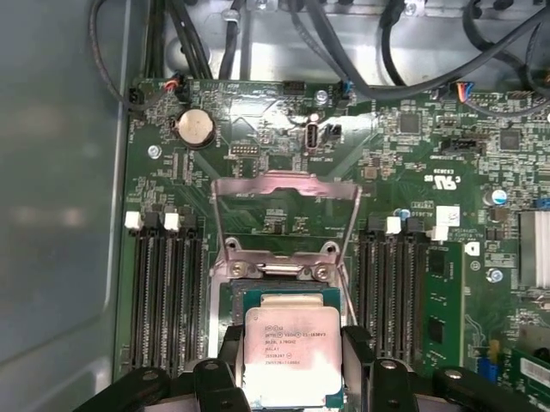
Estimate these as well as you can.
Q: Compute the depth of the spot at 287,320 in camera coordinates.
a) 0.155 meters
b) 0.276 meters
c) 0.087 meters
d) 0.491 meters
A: a
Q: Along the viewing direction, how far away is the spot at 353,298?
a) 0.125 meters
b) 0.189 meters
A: b
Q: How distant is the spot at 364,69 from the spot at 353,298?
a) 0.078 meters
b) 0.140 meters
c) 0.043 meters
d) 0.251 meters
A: b
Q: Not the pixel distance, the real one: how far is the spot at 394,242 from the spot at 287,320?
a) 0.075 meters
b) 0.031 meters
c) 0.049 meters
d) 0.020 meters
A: a
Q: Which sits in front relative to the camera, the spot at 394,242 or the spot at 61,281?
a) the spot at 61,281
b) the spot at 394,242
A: a
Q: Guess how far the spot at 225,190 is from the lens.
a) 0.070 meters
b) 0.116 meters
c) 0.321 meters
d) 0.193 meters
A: d
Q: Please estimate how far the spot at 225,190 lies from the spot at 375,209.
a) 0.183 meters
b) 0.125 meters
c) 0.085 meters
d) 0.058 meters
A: c
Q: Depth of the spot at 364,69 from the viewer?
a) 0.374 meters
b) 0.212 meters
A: b
